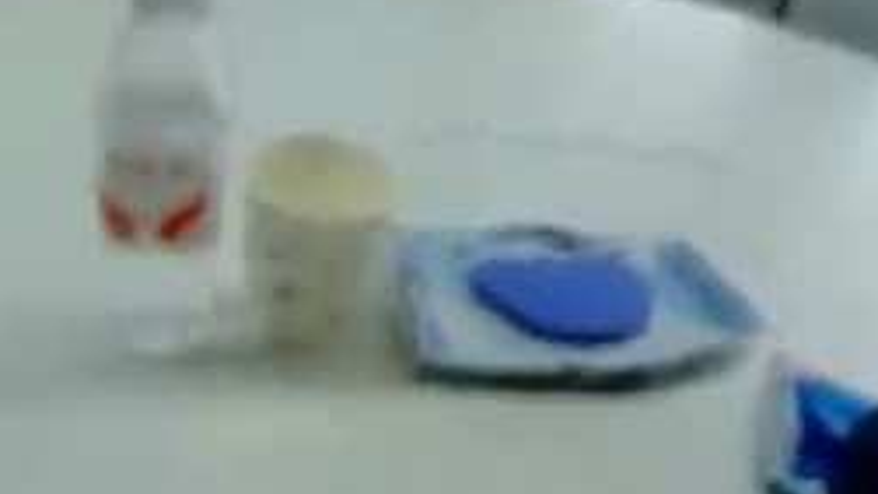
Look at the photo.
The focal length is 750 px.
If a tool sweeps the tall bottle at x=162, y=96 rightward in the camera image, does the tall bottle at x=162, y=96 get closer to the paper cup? Yes.
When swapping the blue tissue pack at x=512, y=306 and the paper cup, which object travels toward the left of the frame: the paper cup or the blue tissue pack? The blue tissue pack.
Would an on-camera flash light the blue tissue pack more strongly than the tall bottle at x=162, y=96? No.
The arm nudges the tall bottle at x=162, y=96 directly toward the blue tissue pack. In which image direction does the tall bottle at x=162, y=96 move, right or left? Right.
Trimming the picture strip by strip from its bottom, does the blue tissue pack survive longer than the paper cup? No.
